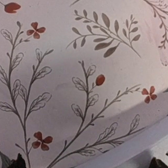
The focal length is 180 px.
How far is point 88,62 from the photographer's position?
0.390 feet

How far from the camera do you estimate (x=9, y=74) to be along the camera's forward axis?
0.369 feet

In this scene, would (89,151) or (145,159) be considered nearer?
(145,159)

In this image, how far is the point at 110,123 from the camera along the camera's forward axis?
4.73 inches

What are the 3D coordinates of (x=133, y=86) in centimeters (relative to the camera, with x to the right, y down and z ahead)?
(3.5, 0.2, 12.3)

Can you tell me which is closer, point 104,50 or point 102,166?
point 102,166

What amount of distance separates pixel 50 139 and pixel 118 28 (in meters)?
0.091

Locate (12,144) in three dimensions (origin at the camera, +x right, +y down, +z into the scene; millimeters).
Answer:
(-49, 42, 112)

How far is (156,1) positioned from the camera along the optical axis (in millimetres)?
127

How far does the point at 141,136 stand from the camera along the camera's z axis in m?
0.116

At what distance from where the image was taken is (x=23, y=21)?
114 millimetres

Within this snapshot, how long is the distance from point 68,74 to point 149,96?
0.061m

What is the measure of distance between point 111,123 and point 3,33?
0.098 m

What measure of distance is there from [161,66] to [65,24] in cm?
7.7

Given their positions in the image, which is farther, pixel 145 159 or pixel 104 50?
pixel 104 50

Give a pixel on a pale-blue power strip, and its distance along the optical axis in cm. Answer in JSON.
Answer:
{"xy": [156, 145], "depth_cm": 9.5}

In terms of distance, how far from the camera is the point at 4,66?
0.112m

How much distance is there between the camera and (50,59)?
116mm
